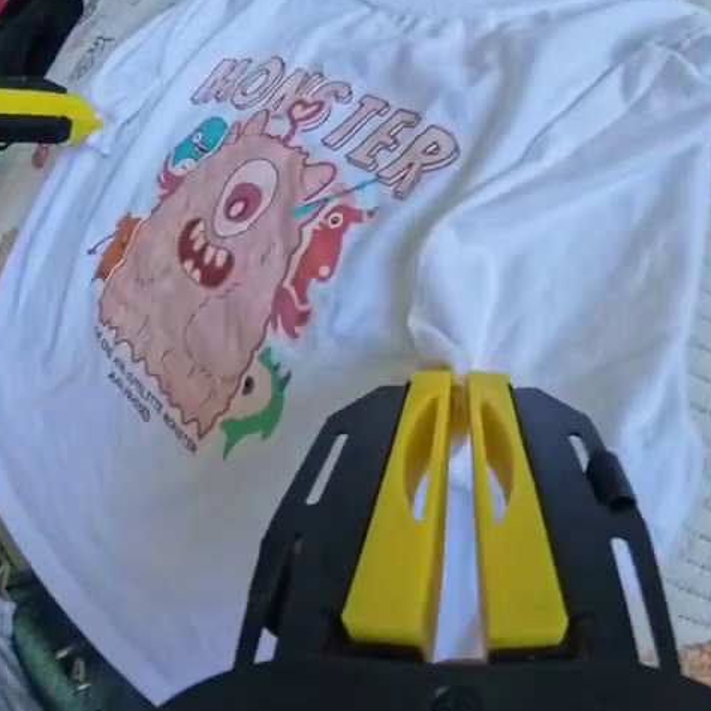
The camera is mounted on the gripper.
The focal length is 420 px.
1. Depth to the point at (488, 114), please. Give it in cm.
About 16.8 centimetres.
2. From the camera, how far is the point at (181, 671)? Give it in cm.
About 20.1 centimetres.
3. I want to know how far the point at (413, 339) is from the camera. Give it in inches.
About 6.5 inches.
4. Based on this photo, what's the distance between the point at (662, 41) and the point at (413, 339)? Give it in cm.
About 20.1 centimetres.
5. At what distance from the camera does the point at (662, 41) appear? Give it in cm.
About 14.1 centimetres.
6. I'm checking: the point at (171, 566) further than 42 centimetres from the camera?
No.
